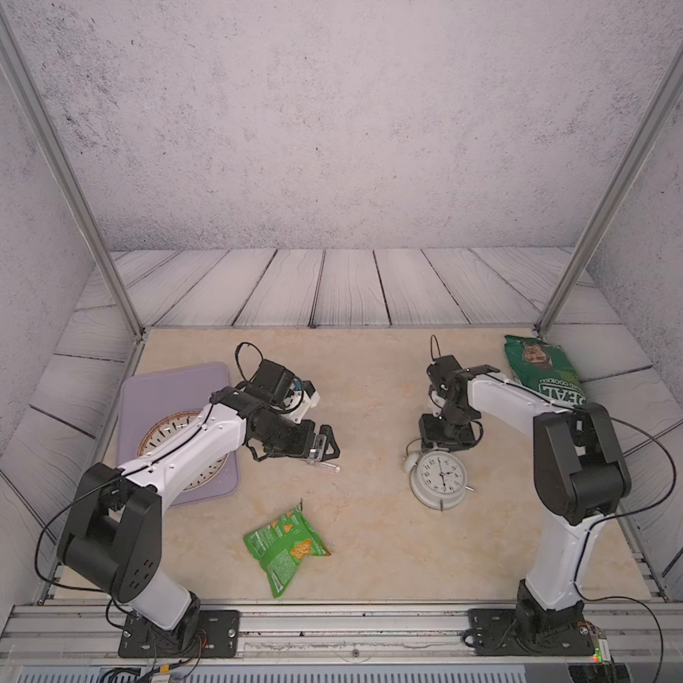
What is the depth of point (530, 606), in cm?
65.9
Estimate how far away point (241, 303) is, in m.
1.21
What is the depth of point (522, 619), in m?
0.67
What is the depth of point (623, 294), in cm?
95.4
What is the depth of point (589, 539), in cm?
56.0
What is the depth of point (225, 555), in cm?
84.1
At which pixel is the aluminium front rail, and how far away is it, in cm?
(625, 634), 75.4 cm
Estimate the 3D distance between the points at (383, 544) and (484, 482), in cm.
25.7
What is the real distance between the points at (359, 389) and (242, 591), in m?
0.53
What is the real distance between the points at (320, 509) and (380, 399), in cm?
32.4
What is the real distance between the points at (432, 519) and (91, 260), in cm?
98.9
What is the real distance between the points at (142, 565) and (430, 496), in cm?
59.4
